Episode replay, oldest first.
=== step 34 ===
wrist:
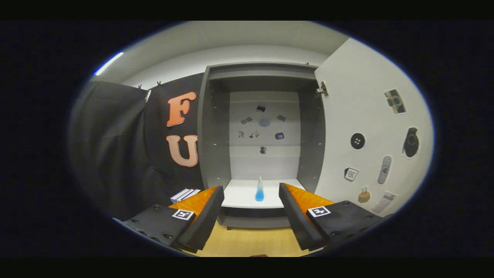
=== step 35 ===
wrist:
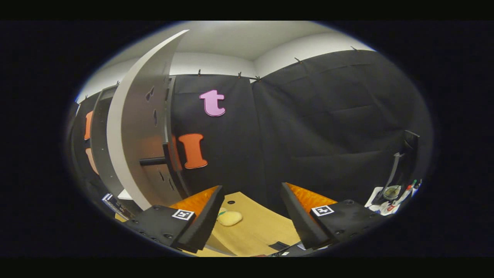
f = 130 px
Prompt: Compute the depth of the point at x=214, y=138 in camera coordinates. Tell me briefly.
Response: Maybe 37 inches.

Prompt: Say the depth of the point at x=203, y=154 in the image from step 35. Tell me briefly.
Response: Depth: 35 inches.

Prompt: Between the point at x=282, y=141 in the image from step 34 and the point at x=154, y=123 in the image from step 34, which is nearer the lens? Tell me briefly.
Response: the point at x=282, y=141 in the image from step 34

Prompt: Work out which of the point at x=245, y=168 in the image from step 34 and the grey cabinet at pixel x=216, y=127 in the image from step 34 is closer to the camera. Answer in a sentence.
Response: The grey cabinet at pixel x=216, y=127 in the image from step 34 is closest.

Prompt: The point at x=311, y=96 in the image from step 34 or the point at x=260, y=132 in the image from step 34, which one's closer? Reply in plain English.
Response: Going with the point at x=311, y=96 in the image from step 34.

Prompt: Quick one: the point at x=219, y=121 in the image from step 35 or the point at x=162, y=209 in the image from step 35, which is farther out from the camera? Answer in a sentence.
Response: The point at x=219, y=121 in the image from step 35 is deeper.

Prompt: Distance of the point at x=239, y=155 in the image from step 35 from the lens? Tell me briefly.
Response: Around 40 inches.

